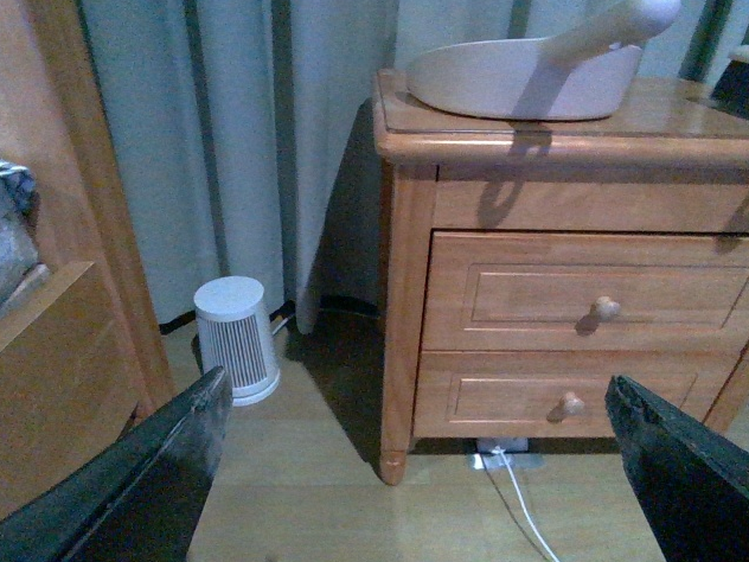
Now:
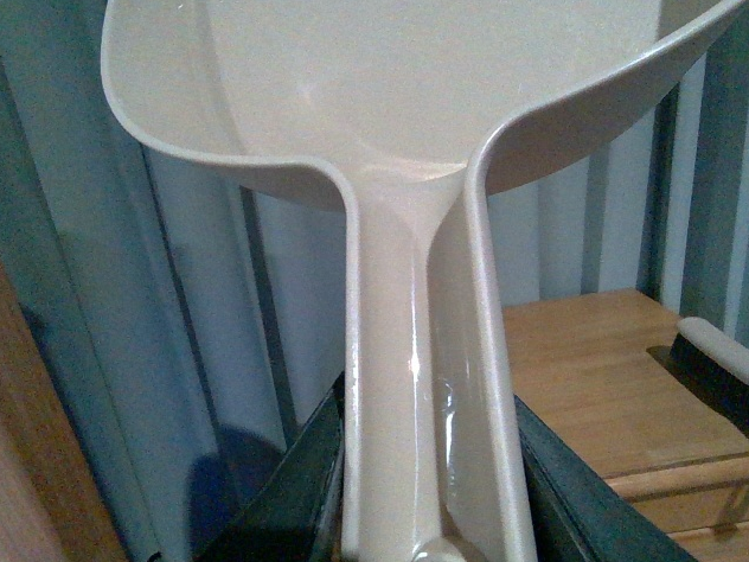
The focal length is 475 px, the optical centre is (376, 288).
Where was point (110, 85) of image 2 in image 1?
out of view
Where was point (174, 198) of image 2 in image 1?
out of view
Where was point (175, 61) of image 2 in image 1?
out of view
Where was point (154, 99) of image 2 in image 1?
out of view
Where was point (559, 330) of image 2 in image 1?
hidden
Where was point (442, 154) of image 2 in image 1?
out of view
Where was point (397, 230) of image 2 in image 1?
out of view
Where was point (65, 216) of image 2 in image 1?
out of view
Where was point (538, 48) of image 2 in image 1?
out of view
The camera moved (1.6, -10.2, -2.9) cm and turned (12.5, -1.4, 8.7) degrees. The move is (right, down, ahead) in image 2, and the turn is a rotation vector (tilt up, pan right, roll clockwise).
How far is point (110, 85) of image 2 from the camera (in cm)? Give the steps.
Same point in image 1: out of view, so can't triangulate
Estimated depth: about 15.6 cm
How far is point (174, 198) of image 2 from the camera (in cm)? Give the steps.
Same point in image 1: out of view, so can't triangulate
Estimated depth: about 66.7 cm
